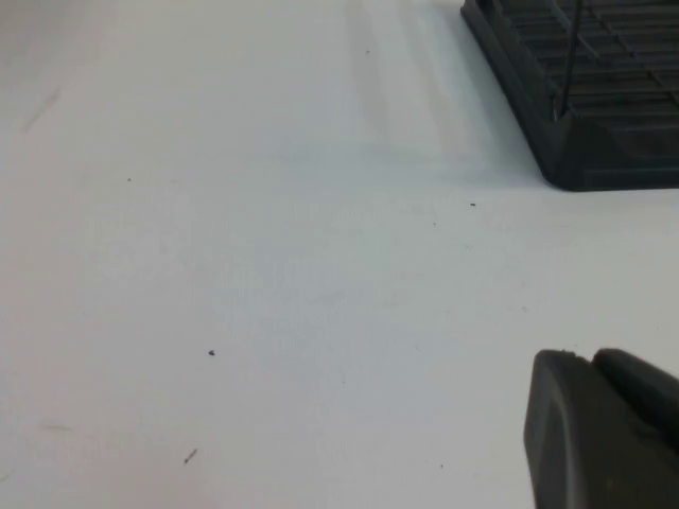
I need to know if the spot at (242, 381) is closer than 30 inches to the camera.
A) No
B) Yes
B)
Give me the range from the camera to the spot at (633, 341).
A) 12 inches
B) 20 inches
A)
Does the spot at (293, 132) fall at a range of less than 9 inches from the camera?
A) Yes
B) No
B)
